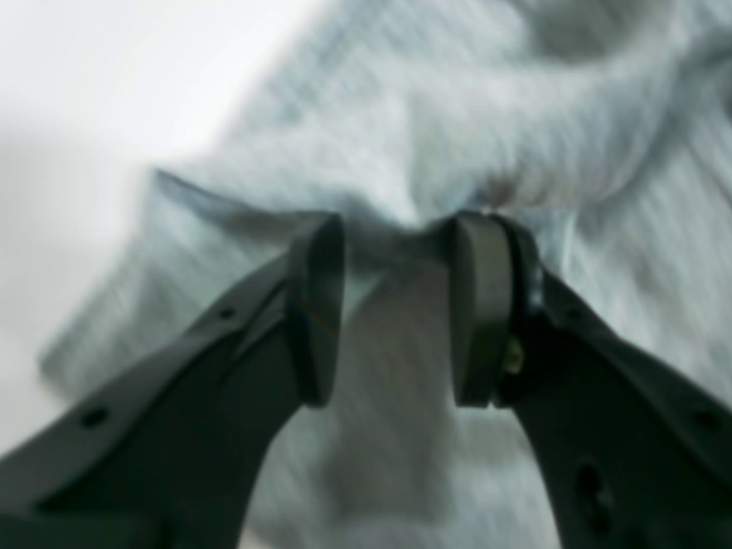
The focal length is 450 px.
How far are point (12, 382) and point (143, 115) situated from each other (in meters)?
0.102

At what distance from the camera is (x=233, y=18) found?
135 mm

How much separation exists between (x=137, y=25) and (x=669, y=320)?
18.7 cm

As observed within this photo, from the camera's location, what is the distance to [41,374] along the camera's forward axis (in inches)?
6.34

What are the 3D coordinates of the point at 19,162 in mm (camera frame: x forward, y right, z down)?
(149, -107, -35)

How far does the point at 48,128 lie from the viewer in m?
0.146

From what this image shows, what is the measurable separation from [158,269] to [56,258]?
0.041 m

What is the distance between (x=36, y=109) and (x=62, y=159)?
0.054ft

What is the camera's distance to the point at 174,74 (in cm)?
13.9

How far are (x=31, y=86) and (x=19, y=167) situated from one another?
0.082ft

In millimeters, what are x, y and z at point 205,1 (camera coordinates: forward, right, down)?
(135, -46, -80)

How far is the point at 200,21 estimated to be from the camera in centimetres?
13.6

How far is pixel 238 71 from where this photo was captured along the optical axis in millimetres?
137

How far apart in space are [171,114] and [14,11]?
54 millimetres

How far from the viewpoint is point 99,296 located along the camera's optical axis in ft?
0.488

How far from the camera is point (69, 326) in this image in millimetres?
154

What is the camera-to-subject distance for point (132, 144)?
0.472ft

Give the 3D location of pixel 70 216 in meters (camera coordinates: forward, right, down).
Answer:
(0.150, -0.092, -0.018)
